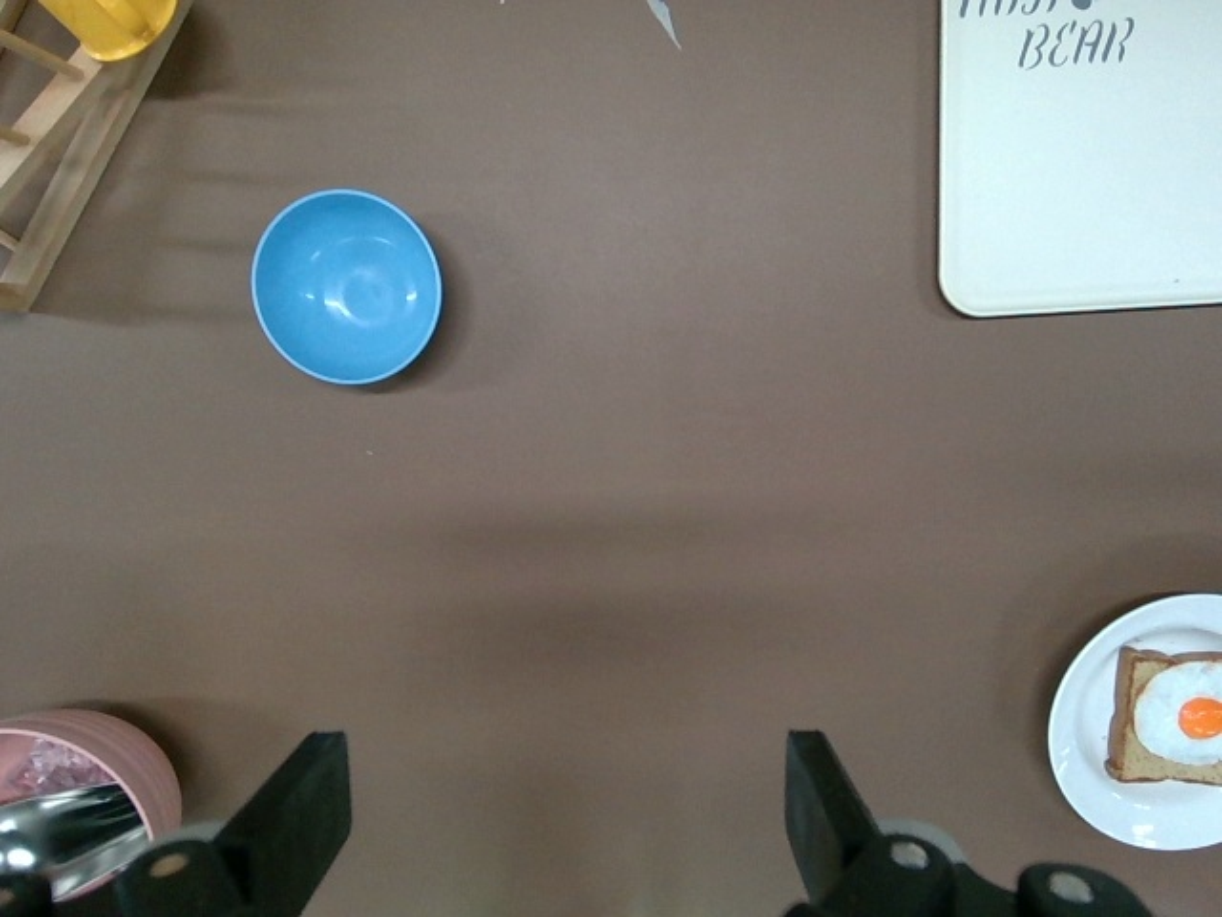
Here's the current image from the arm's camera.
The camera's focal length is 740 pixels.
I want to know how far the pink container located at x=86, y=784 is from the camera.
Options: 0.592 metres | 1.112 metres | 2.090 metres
0.592 metres
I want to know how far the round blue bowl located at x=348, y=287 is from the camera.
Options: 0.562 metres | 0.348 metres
0.562 metres
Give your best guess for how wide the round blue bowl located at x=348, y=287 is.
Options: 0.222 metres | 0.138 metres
0.138 metres
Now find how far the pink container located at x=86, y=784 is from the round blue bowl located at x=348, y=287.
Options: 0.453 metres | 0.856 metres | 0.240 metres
0.453 metres
